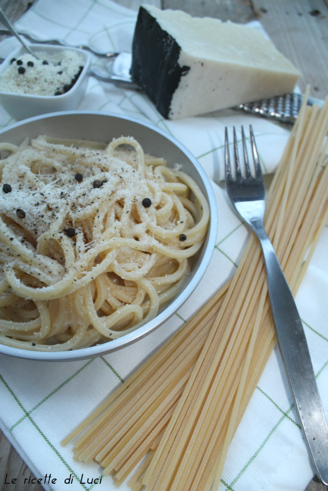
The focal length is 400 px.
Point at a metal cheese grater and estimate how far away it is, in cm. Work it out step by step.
Position in the image: (278, 106)
Endpoints: (235, 108), (323, 102)
Size in the image = √((323 − 235)² + (108 − 102)²) = 88 px
Real size ≈ 8.2 cm
Depth = focal length × real size ÷ size in the image = 400 × 8.2 ÷ 88 = 37.3 cm
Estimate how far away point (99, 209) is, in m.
0.255
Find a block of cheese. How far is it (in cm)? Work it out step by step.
Position in the image: (204, 64)
Endpoints: (132, 51), (298, 78)
Size in the image = √((298 − 132)² + (78 − 51)²) = 168 px
Real size ≈ 14.8 cm
Depth = focal length × real size ÷ size in the image = 400 × 14.8 ÷ 168 = 35.2 cm
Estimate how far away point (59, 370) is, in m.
0.246
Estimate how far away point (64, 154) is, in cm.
28.5
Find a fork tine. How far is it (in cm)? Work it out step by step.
Position in the image: (227, 157)
Endpoints: (226, 126), (229, 180)
Size in the image = √((229 − 226)² + (180 − 126)²) = 54 px
Real size ≈ 4.3 cm
Depth = focal length × real size ÷ size in the image = 400 × 4.3 ÷ 54 = 31.9 cm
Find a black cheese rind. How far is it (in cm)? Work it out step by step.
Position in the image: (156, 62)
Endpoints: (141, 6), (168, 118)
Size in the image = √((168 − 141)² + (118 − 6)²) = 115 px
Real size ≈ 9.9 cm
Depth = focal length × real size ÷ size in the image = 400 × 9.9 ÷ 115 = 34.4 cm
